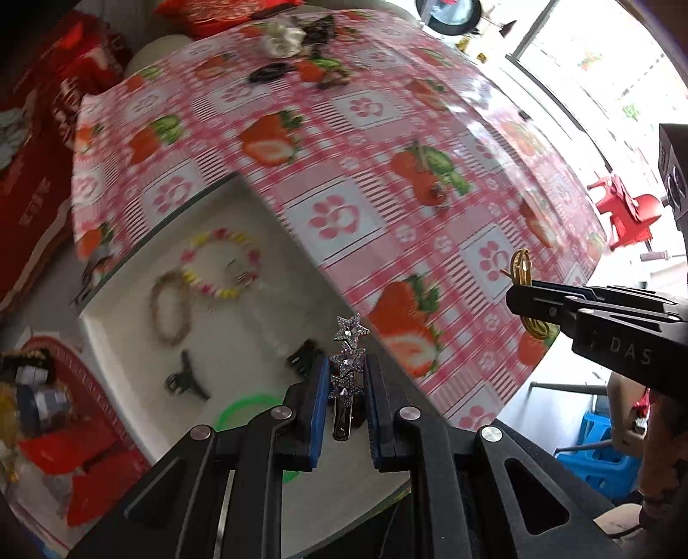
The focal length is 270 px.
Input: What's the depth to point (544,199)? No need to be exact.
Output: 30 cm
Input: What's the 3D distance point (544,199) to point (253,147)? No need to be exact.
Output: 40 cm
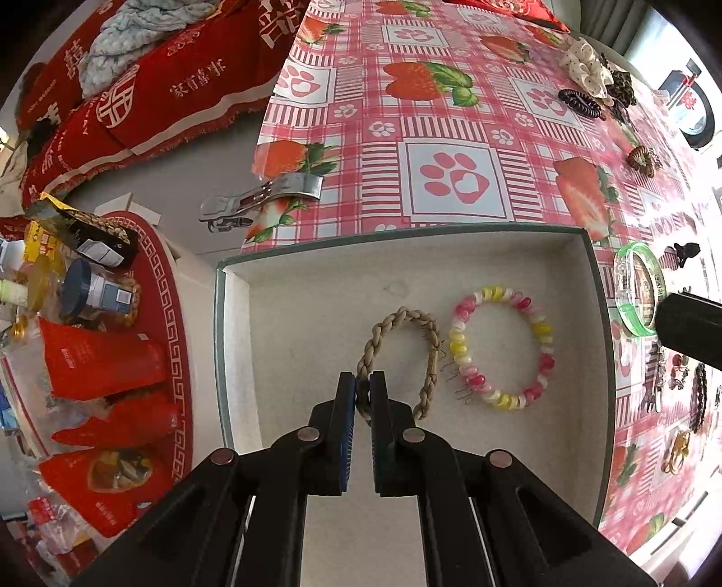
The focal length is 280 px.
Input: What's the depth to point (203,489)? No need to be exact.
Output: 5 cm
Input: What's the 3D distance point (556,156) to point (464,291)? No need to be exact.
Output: 16 cm
